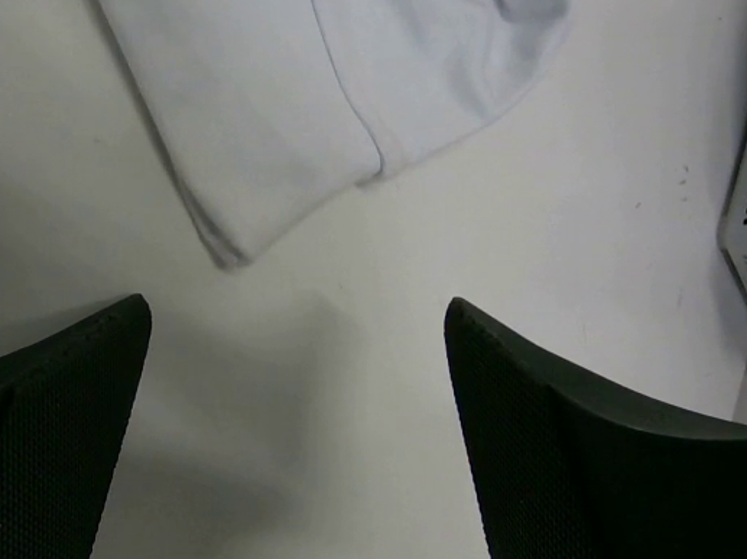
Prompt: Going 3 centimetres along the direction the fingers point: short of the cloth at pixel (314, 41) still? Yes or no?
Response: yes

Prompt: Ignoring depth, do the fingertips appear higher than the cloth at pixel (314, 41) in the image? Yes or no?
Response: no

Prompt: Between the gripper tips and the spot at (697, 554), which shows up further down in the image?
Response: the spot at (697, 554)

